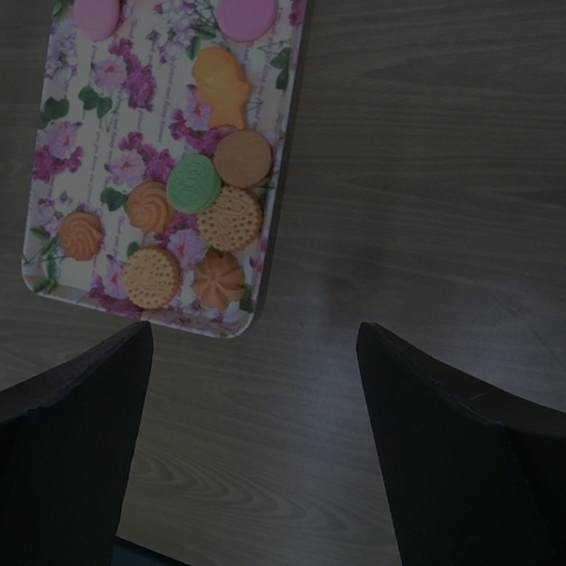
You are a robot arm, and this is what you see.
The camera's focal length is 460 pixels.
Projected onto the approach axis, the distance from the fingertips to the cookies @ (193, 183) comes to 18.6cm.
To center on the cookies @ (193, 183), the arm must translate left.
